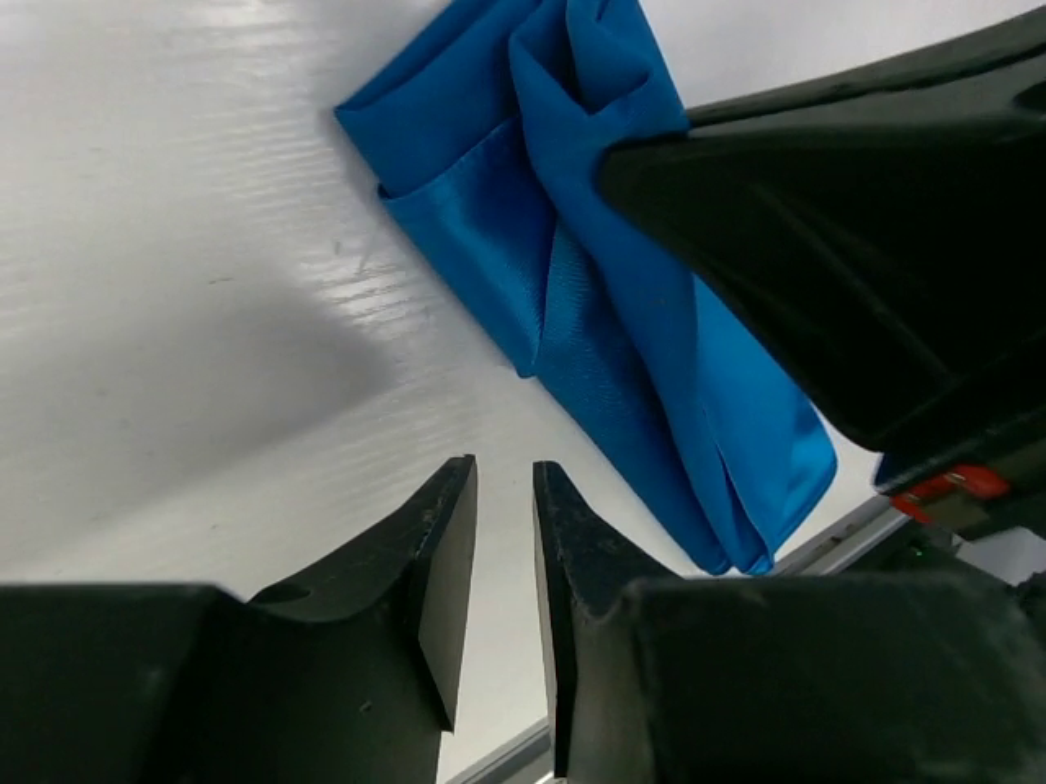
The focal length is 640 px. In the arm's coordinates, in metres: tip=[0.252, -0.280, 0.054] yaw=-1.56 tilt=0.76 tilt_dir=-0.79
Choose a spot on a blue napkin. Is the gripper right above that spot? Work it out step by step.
Blue napkin: at (484, 129)
Where the gripper would land: (421, 410)
Error right in the image ≈ 0.017 m
Error up in the image ≈ 0.074 m
Image right, in the arm's axes = (cos(yaw), sin(yaw)) = (cos(-1.56), sin(-1.56)) = (0.011, -1.000)
Image up, in the arm's axes = (-sin(yaw), cos(yaw)) = (1.000, 0.011)
Move = error right × image right + error up × image up = 0.017 × (0.011, -1.000) + 0.074 × (1.000, 0.011) = (0.074, -0.016) m
New position = tip + move = (0.252, -0.280) + (0.074, -0.016) = (0.326, -0.296) m
Length of the move = √(0.074² + (-0.016)²) = 0.076 m
Lined up (within 0.02 m)? 0.076 ≥ 0.02, so no
